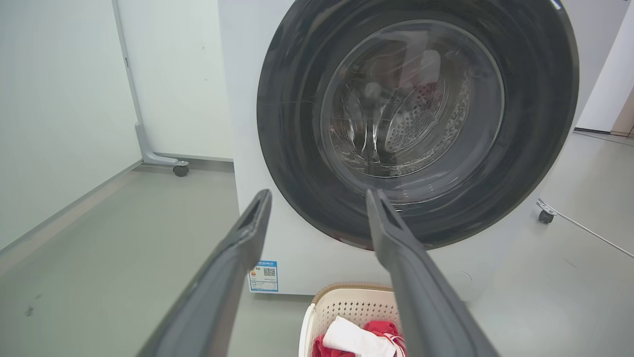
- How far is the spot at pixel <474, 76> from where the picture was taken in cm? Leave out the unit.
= 36.6
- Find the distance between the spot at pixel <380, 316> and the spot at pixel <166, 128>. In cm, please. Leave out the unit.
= 118.5
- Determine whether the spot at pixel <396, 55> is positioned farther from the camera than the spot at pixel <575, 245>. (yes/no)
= no
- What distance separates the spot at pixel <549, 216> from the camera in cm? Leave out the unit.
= 100.6
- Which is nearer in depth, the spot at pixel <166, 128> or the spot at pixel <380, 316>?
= spot at pixel <380, 316>
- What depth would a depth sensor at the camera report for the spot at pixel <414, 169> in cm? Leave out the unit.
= 46.5
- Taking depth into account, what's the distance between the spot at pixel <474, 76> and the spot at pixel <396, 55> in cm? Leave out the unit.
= 12.7
